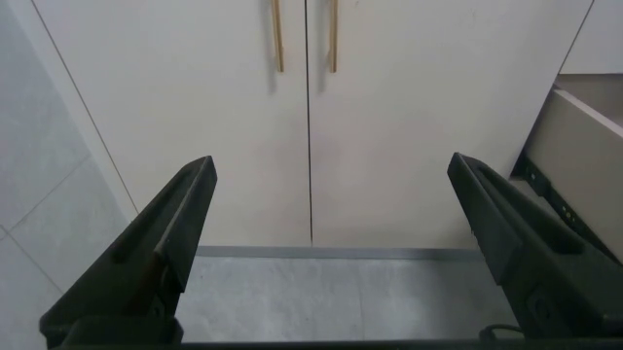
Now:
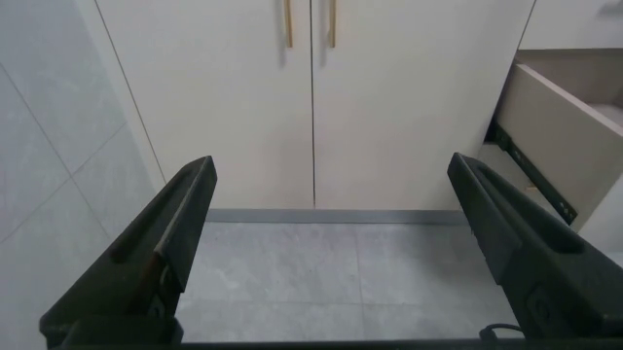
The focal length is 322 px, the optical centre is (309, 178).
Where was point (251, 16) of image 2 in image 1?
[232, 33]
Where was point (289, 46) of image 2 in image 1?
[280, 67]
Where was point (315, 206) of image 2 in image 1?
[313, 244]
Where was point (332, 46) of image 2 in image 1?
[333, 70]
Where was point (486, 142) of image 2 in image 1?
[513, 177]
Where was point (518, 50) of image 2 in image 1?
[560, 72]
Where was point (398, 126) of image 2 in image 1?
[410, 160]
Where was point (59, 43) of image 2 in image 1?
out of view
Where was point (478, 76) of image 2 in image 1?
[508, 104]
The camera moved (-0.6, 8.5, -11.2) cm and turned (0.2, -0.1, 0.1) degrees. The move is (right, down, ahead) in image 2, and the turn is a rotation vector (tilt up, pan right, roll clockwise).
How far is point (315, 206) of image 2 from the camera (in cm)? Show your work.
Match in image 1: (313, 244)
Lens distortion: small
With the camera's turn undone = (313, 244) rotated by (-0.2, 0.1, -0.1) degrees = (314, 245)
Parallax in y = 245 - 206 = 39 px
Pixels from centre = 245 - 178 = 67 px
Depth = (focal length · move down - pixels from centre · move ahead) / parallax = (322 · 8.5 - 67 · (-11.2)) / 39 = (2737 - (-750.4)) / 39 = 3487.4 / 39 = 89.4 cm
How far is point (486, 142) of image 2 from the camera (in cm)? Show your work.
Match in image 1: (513, 177)
Lens distortion: small
With the camera's turn undone = (513, 177) rotated by (-0.2, 0.1, -0.1) degrees = (514, 178)
Parallax in y = 178 - 142 = 36 px
Pixels from centre = 178 - 178 = 0 px
Depth = (focal length · move down - pixels from centre · move ahead) / parallax = (322 · 8.5 - 0 · (-11.2)) / 36 = (2737 - 0) / 36 = 2737 / 36 = 76.0 cm
